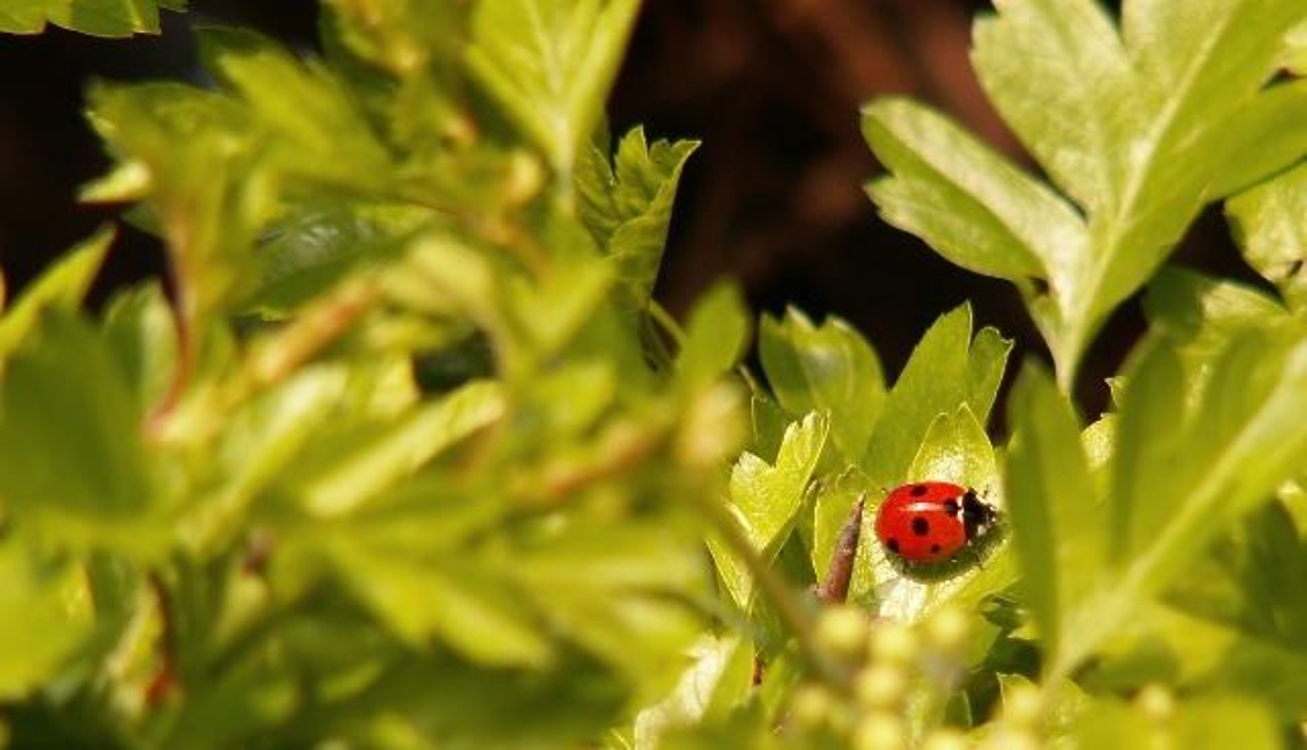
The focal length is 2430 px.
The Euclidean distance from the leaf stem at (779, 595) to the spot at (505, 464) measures 1.6 cm.
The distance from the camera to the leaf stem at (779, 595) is 12.6 cm.
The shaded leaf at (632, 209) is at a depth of 18.3 cm.
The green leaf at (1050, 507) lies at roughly 14.1 cm from the camera.
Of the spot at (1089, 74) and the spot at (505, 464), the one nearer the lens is the spot at (505, 464).
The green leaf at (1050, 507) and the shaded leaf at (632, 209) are 5.3 cm apart.
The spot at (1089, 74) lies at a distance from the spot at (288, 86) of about 8.0 cm.
